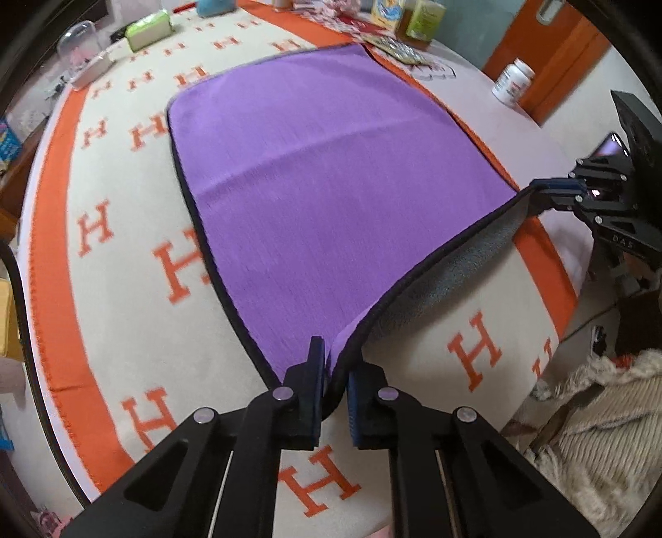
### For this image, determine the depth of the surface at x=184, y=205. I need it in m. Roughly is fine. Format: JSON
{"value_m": 0.17}

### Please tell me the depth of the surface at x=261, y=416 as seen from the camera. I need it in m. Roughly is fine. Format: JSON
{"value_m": 0.06}

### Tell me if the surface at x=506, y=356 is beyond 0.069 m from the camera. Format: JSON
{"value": true}

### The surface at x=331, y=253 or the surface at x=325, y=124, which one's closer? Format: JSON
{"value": "surface at x=331, y=253"}

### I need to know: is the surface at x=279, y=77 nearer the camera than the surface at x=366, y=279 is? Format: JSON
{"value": false}

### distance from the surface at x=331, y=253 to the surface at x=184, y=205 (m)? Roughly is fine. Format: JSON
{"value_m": 0.12}

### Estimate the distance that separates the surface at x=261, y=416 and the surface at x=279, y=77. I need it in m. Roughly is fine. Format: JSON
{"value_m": 0.31}

